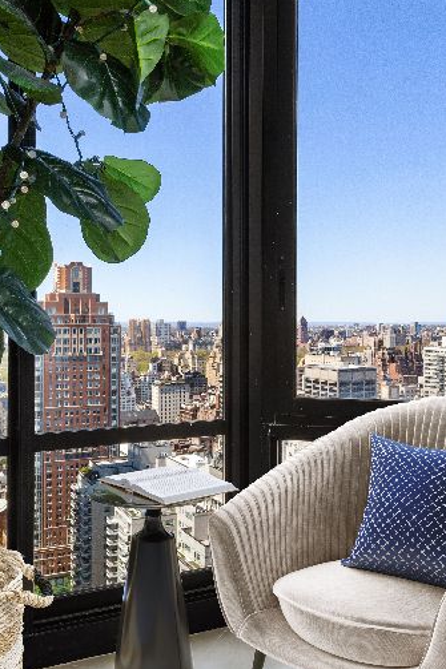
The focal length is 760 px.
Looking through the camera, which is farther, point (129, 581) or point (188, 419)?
point (188, 419)

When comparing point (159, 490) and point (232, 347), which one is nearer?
point (159, 490)

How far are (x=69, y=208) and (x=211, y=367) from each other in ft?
4.02

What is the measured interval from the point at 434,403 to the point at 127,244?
1043mm

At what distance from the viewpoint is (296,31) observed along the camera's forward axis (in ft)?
9.18

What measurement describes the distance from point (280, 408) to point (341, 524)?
0.68 meters

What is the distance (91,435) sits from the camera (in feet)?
8.39

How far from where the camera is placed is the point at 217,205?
9.35ft

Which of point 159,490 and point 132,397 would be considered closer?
point 159,490

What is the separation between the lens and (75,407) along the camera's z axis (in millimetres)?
2531

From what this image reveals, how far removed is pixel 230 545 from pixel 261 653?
0.36 metres

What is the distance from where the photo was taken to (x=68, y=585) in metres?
2.53

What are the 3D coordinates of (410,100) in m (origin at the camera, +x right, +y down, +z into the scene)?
(0.66, -0.83, 2.66)

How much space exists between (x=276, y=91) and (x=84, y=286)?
102 cm

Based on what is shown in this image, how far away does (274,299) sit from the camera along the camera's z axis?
9.23 feet

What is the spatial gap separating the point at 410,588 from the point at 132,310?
4.41 feet

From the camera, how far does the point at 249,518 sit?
1.99m

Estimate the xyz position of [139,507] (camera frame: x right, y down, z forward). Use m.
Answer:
(-0.23, 0.48, 2.10)

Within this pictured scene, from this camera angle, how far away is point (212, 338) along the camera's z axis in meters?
2.83

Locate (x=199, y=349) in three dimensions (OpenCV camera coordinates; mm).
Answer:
(-87, 54, 2813)

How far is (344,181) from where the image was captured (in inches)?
109
